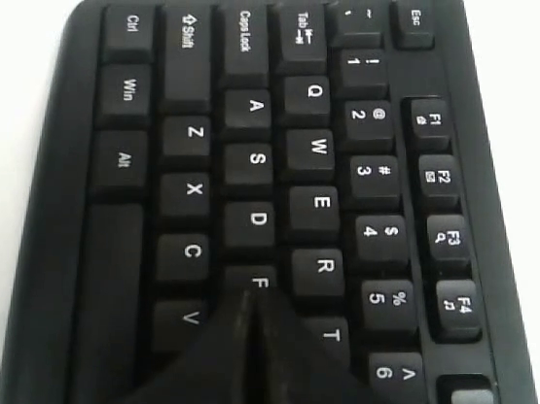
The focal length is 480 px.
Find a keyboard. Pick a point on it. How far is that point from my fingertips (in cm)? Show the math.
Where the fingertips would meet: at (254, 347), depth ~ 12.0 cm
Keyboard: at (292, 146), depth ~ 14.4 cm
Forward = object depth - fingertip depth = 14.4 - 12.0 = 2.4 cm
Right of the fingertips ~ 1.2 cm
Down from the fingertips ~ -5.4 cm
Total distance = sqrt(forward**2 + right**2 + down**2) = sqrt(2.4**2 + 1.2**2 + (-5.4)**2) = 6.0 cm
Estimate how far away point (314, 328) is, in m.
0.13
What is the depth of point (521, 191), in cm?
16.3
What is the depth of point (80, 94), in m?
0.15
